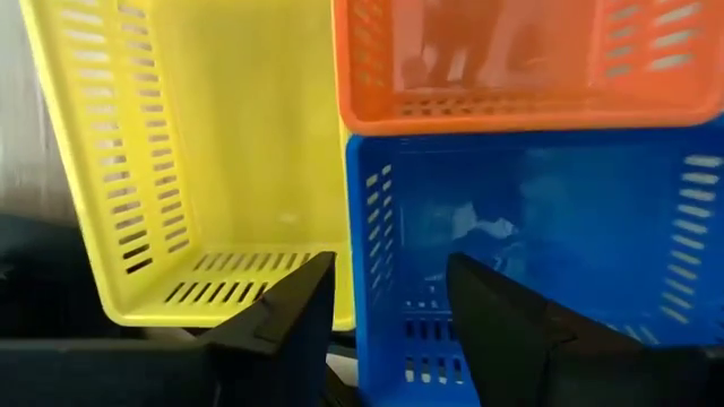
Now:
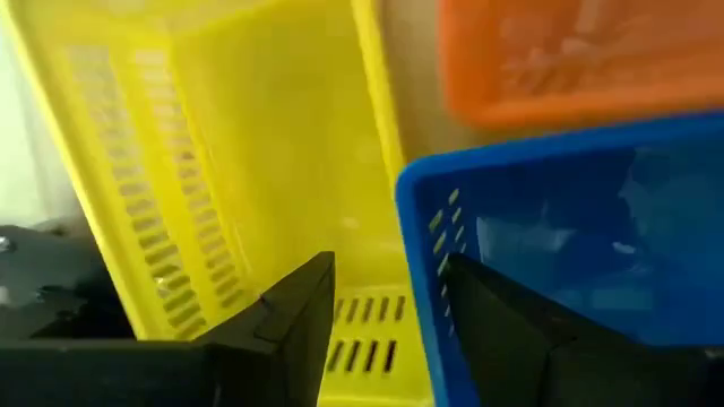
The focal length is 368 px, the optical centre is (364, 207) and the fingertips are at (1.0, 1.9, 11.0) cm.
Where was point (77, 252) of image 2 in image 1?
[7, 221]
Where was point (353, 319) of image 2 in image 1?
[277, 267]
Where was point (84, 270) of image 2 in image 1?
[14, 240]
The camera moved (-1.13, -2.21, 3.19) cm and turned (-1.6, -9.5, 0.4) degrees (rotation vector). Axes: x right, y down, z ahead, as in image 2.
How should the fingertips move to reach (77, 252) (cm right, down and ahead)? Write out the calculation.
In image 1: (7, 221)
Lens distortion: small
With the camera's turn undone = (7, 221) rotated by (1.6, 9.5, -0.4) degrees = (110, 212)
Shift in y = 212 - 252 = -40 px
Pixels from centre = 212 - 207 = 5 px
Depth = (focal length * move down - pixels from centre * move ahead) / shift = (368 * (-2.21) - 5 * 3.19) / (-40) = (-813.28 - 15.95) / (-40) = -829.23 / (-40) = 20.7 cm
Right of the camera ~ -16.4 cm
Down from the camera ~ 2.6 cm
From the fingertips = (right, down, depth) - fingertips = (-16.4, 2.6, 20.7) - (1.0, 1.9, 11.0) = (-17.4, 0.7, 9.7) cm
Between the fingers? no
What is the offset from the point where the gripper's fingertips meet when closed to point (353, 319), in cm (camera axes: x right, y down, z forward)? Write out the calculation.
In image 1: (277, 267)
Lens distortion: small
With the camera's turn undone = (277, 267) rotated by (1.6, 9.5, -0.4) degrees = (340, 256)
Shift in y = 256 - 319 = -63 px
Pixels from centre = 256 - 207 = 49 px
Depth = (focal length * move down - pixels from centre * move ahead) / shift = (368 * (-2.21) - 49 * 3.19) / (-63) = (-813.28 - 156.31) / (-63) = -969.59 / (-63) = 15.4 cm
Right of the camera = (x - centre x) * depth / focal length = (353 - 364) * 15.4 / 368 = -0.5 cm
Down from the camera = (y - centre y) * depth / focal length = (319 - 207) * 15.4 / 368 = 4.7 cm
From the fingertips = (right, down, depth) - fingertips = (-0.5, 4.7, 15.4) - (1.0, 1.9, 11.0) = (-1.5, 2.8, 4.4) cm
Between the fingers? no
